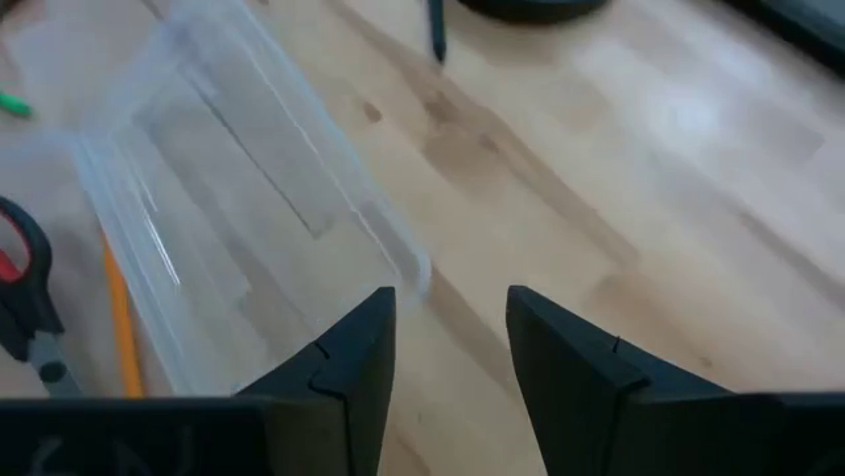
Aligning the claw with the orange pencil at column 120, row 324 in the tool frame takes 7.0 inches to the left and 2.8 inches down.
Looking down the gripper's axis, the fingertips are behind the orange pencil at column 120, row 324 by 4.2 inches.
